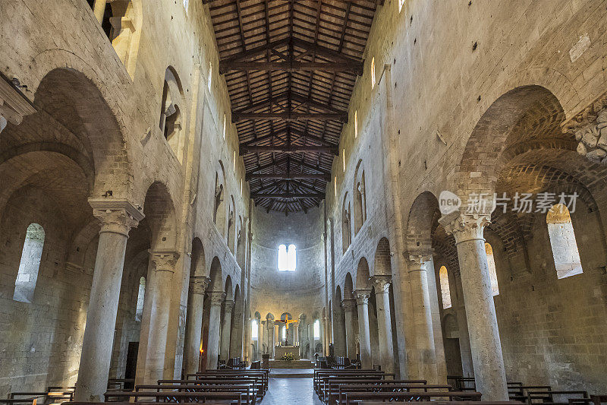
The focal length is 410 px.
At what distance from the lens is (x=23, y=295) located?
38.6 feet

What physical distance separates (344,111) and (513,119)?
52.3 feet

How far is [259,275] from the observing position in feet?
113

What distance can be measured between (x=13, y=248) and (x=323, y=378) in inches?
370

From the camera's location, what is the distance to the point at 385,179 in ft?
45.1

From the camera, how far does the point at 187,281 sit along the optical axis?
12469 mm

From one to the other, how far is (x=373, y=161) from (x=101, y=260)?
1103 centimetres

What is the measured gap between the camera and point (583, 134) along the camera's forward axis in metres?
5.18

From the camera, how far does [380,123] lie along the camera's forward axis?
49.1 ft

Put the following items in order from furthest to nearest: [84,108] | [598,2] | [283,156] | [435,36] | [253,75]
1. [283,156]
2. [253,75]
3. [435,36]
4. [84,108]
5. [598,2]

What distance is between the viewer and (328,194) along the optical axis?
30875 millimetres

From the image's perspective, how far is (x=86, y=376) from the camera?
23.3 feet

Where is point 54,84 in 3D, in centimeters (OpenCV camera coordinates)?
(-428, -202, 698)

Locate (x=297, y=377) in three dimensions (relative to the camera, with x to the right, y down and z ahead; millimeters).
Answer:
(-362, 9788, 22812)

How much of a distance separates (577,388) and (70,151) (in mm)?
14498

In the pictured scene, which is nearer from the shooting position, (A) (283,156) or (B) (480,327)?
(B) (480,327)

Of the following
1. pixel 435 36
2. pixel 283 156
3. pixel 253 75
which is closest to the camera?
pixel 435 36

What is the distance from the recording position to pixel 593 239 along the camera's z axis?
10.6m

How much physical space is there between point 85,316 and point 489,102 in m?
14.4

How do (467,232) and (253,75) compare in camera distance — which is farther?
(253,75)

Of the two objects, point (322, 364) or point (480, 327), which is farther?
point (322, 364)

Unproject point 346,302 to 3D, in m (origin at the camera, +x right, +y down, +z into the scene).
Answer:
(2.47, 5.74, 23.47)

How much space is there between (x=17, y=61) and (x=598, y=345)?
43.2 ft
